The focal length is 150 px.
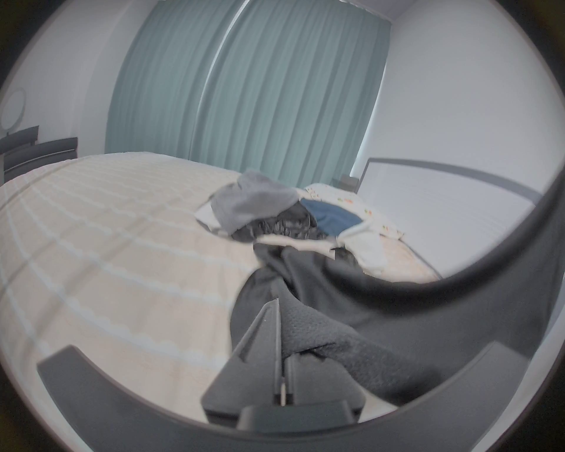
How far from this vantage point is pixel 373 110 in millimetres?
1172

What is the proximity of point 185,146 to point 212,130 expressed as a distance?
0.348 metres

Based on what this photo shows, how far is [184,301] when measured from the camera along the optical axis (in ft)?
0.510

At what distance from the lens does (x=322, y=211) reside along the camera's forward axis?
1.381 ft

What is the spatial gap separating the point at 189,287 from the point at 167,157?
1306 mm

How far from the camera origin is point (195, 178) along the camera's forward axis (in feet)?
2.113

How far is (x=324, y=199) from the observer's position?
32.20 inches

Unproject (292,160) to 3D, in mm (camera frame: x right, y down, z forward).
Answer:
(105, -641, 1431)

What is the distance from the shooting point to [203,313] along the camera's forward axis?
0.499 ft

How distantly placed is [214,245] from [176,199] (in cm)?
23.6

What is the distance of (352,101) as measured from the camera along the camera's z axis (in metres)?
1.176

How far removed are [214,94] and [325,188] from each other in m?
1.417

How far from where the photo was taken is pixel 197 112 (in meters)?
1.199

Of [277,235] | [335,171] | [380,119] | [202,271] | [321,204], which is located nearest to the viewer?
[202,271]

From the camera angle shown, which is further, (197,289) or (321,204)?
(321,204)

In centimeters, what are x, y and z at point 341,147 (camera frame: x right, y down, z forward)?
(61.0, -79.4, 140.0)

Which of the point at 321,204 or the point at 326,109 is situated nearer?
the point at 321,204

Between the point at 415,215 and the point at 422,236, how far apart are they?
11.5 centimetres

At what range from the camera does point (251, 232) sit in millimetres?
310

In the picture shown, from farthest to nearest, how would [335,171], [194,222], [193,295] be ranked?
[335,171] > [194,222] > [193,295]

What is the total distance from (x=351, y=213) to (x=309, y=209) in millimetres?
122

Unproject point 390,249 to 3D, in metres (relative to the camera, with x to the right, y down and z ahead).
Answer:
(0.464, 0.103, 0.559)

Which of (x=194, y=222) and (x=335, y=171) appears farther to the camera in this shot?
(x=335, y=171)
